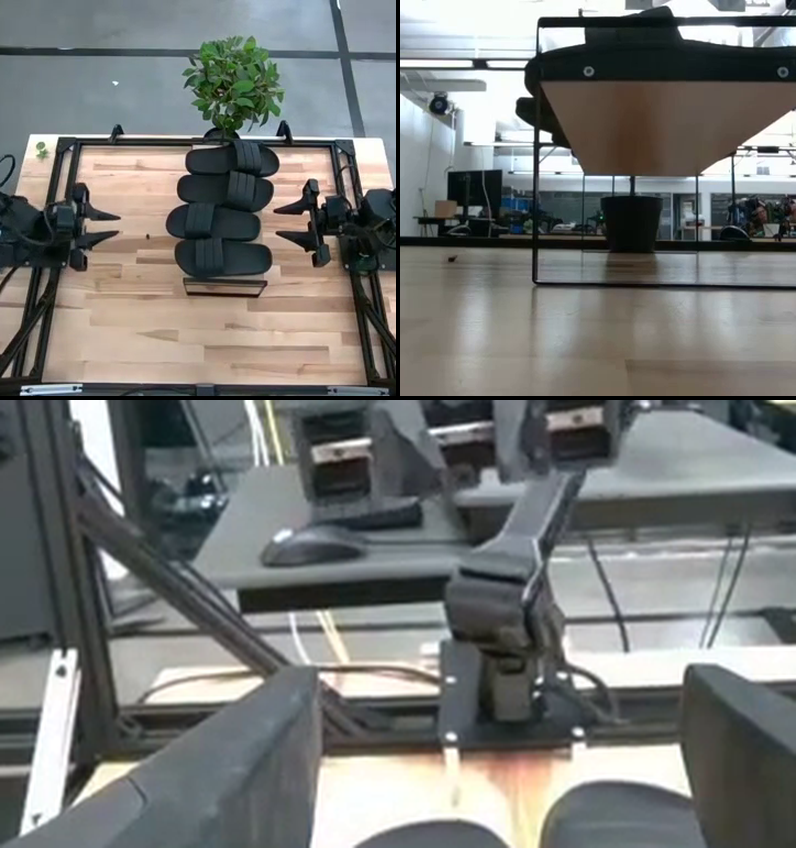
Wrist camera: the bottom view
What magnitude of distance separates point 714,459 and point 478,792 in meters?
0.68

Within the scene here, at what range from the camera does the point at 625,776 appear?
2.373 feet

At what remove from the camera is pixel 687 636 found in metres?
2.93

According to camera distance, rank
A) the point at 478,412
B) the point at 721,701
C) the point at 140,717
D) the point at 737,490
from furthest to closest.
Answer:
the point at 737,490 > the point at 140,717 > the point at 478,412 > the point at 721,701

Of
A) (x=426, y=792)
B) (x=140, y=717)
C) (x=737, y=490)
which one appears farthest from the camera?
(x=737, y=490)

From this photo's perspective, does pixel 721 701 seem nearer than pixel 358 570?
Yes

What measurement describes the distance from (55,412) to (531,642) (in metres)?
0.43

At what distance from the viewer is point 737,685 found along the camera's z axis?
9.6 centimetres

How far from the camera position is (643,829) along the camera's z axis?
1.045ft

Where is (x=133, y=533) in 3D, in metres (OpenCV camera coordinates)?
(-0.224, -0.079, 0.746)

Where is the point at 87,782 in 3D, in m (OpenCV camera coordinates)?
(-0.266, 0.135, 0.772)

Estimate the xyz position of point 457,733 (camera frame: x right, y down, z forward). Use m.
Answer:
(0.054, 0.094, 0.763)

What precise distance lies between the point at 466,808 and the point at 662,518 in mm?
546

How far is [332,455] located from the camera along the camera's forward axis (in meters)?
0.51

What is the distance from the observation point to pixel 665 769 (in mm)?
728

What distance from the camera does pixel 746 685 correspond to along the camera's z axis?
9.7 cm

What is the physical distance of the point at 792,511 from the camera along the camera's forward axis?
106.0 centimetres

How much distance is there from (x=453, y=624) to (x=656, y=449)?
67.0cm

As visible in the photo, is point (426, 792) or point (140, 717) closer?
point (426, 792)

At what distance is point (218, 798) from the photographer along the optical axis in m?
0.07

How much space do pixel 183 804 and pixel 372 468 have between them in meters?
0.45

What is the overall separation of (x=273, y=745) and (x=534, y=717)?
2.297 feet

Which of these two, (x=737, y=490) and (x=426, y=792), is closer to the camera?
(x=426, y=792)
